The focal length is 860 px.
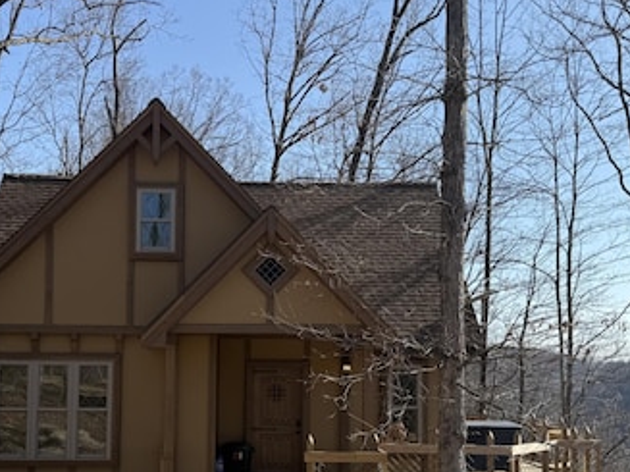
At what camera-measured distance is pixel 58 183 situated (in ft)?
52.8

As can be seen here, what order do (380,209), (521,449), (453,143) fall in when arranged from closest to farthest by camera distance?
(453,143)
(521,449)
(380,209)

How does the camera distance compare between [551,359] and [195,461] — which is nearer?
[551,359]

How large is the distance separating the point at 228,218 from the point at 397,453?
14.4 feet

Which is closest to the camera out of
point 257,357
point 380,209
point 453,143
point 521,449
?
point 453,143

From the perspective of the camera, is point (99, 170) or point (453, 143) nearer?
point (453, 143)

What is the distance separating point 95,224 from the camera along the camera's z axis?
1297 centimetres

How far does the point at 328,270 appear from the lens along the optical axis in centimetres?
1164

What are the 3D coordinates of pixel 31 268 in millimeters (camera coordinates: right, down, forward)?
(-4262, 485, 12641)

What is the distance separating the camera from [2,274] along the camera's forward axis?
12.5 m

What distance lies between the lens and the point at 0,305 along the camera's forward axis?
12.5m

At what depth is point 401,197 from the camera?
16.8 metres

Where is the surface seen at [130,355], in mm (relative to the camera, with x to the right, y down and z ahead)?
(-2788, 1796, 12666)

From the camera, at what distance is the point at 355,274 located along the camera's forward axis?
14.6 meters

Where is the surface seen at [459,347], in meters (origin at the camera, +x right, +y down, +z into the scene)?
(1.28, 1.00, 7.72)

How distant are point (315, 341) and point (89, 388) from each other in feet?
11.5

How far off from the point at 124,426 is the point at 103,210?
10.8ft

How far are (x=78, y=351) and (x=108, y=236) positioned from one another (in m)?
1.82

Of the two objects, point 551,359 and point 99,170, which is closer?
point 551,359

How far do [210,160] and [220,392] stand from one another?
12.0 ft

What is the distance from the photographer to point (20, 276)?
12.6 meters

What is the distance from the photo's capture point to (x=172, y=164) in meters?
13.4

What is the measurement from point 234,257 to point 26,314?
3305mm
